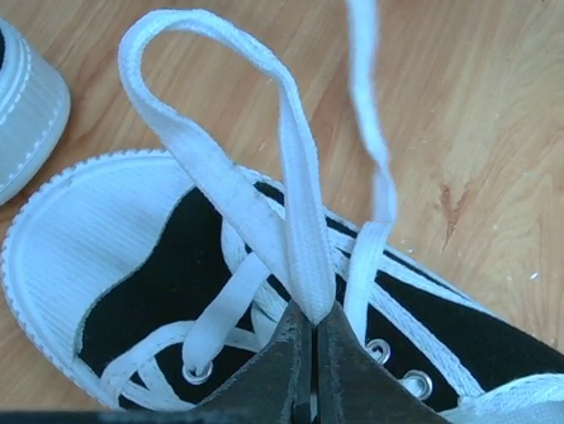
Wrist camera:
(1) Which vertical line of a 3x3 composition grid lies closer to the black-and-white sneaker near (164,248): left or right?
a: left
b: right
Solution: a: left
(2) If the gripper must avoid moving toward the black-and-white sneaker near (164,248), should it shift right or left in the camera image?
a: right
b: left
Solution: a: right
